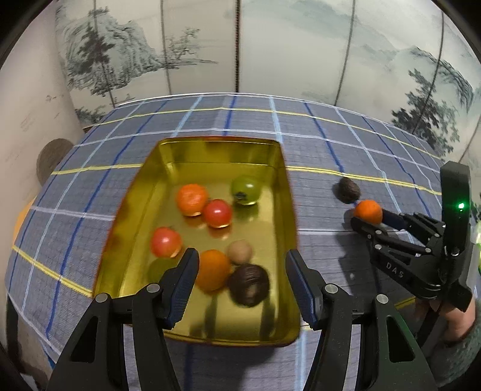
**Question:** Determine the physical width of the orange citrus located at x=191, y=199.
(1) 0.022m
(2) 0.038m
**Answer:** (2) 0.038m

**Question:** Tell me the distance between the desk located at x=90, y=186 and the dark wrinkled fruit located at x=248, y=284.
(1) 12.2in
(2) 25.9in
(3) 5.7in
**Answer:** (1) 12.2in

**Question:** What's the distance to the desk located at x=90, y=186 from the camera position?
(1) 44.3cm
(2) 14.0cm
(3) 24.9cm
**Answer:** (3) 24.9cm

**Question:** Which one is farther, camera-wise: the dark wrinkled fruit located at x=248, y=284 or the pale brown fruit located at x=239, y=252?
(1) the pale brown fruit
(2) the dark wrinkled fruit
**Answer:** (1) the pale brown fruit

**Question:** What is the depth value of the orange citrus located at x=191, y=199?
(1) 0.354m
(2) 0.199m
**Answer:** (2) 0.199m

